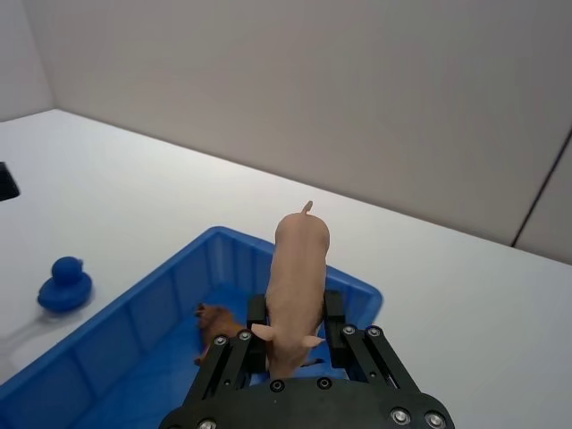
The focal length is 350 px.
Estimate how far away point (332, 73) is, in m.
0.482
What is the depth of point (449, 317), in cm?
36.6
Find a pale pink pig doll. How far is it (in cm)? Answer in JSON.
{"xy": [298, 267], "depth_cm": 16.8}
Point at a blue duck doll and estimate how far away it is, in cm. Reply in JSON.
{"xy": [65, 284], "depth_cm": 34.2}
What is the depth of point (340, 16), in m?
0.443
